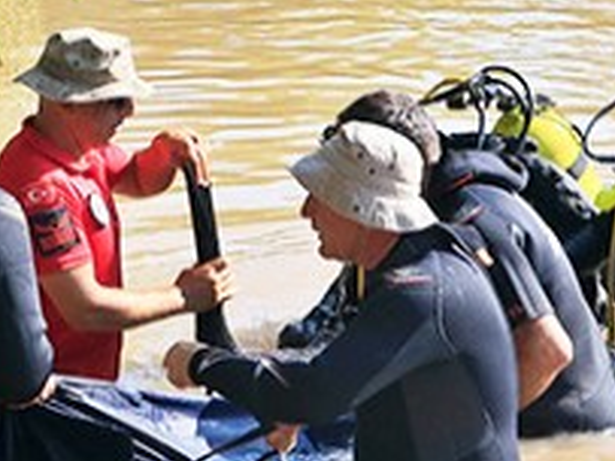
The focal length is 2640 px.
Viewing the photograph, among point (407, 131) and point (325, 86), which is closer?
point (407, 131)

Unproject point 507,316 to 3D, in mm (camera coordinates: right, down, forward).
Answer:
(516, 223, 6848)

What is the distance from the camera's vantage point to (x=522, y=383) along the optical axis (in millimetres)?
6875

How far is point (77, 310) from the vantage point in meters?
6.94

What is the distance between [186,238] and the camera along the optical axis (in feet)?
34.5

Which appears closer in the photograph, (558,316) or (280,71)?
(558,316)

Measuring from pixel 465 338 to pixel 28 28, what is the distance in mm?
9604

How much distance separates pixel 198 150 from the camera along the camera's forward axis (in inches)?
293

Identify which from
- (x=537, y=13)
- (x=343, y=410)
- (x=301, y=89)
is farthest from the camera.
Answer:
(x=537, y=13)

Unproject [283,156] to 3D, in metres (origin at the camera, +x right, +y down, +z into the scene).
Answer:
(-0.11, -0.34, 11.97)

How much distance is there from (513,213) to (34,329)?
153 centimetres

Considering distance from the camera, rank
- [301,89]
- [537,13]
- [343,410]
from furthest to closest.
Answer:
1. [537,13]
2. [301,89]
3. [343,410]

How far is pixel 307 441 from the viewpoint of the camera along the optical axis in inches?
296

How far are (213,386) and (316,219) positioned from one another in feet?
1.56

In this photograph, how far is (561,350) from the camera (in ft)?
22.5

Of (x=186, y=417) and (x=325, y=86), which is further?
(x=325, y=86)

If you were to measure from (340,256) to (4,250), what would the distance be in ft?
2.78

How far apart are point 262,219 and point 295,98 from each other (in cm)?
254

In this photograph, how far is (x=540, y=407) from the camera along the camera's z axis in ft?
25.4

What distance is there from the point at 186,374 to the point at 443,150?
141 cm

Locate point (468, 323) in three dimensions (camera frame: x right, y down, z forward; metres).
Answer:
(0.39, 0.22, 6.39)

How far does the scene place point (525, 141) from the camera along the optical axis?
8.45 m

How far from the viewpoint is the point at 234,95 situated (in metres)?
13.5
